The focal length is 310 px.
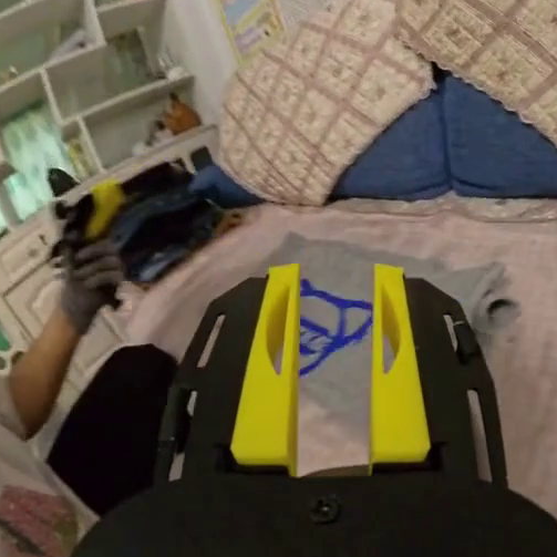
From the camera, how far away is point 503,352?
0.341m

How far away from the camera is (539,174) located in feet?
1.693

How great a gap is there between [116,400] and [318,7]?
1891 mm

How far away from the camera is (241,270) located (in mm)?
934

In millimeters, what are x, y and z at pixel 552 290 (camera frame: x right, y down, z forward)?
(431, 24, 365)

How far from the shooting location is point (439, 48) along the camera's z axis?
63.2 centimetres

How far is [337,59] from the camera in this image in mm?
889

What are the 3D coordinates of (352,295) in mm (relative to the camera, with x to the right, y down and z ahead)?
(146, 33, 598)

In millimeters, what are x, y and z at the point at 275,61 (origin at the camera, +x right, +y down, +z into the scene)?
(-54, -933, 1156)

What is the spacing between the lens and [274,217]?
1218mm

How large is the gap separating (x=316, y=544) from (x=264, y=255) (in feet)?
3.048

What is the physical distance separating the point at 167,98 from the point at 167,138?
0.576 m

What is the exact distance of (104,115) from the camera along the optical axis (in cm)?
195.6

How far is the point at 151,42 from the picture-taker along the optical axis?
227.1cm

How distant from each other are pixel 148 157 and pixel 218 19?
3.958 feet

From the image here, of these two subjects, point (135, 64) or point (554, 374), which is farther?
point (135, 64)

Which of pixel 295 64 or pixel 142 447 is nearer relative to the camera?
pixel 142 447

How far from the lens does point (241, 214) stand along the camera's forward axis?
1448 millimetres

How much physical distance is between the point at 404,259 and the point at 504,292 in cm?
23.4

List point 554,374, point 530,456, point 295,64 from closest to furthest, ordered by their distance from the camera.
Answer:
point 530,456 < point 554,374 < point 295,64

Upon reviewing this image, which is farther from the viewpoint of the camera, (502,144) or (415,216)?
(415,216)

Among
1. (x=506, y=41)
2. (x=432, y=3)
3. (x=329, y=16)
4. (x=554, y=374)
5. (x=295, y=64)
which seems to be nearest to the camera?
(x=554, y=374)

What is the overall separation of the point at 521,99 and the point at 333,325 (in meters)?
0.657
